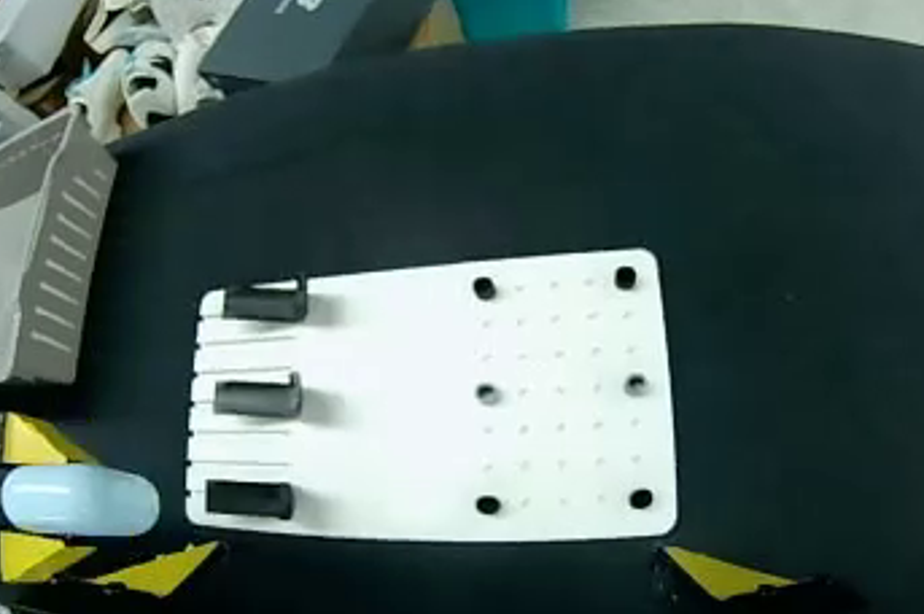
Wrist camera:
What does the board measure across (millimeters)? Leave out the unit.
159
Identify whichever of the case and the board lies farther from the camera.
board
